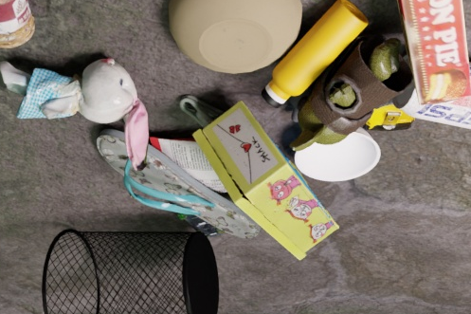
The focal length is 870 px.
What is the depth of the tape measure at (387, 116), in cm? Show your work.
Endpoints: (367, 120), (414, 120)
Physical span ≈ 5.9 cm
Apparent span = 414 - 367 = 47 px
Distance = focal length · physical span / apparent span = 870 · 5.9 / 47 = 109.2 cm
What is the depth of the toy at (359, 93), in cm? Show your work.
Endpoints: (291, 145), (412, 72)
Physical span ≈ 16.2 cm
Apparent span = √((412 - 291)² + (145 - 72)²) = 141 px
Distance = focal length · physical span / apparent span = 870 · 16.2 / 141 = 100.0 cm
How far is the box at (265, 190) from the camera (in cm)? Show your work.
Endpoints: (213, 119), (314, 246)
Physical span ≈ 20.6 cm
Apparent span = √((314 - 213)² + (246 - 119)²) = 162 px
Distance = focal length · physical span / apparent span = 870 · 20.6 / 162 = 110.6 cm
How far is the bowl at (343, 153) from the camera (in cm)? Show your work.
Endpoints: (299, 171), (379, 146)
Physical span ≈ 10.9 cm
Apparent span = √((379 - 299)² + (171 - 146)²) = 84 px
Distance = focal length · physical span / apparent span = 870 · 10.9 / 84 = 112.9 cm
